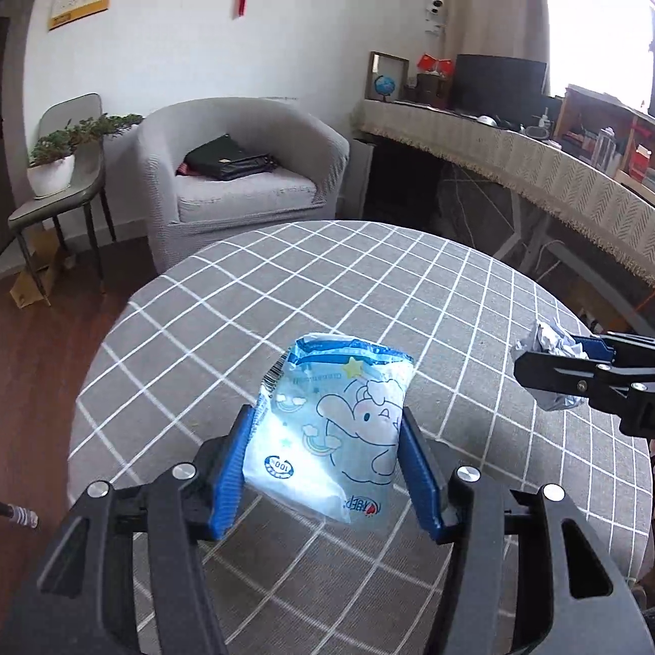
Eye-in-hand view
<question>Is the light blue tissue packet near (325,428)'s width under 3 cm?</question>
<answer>No.</answer>
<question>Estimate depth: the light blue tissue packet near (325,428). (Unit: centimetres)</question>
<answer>10.8 cm.</answer>
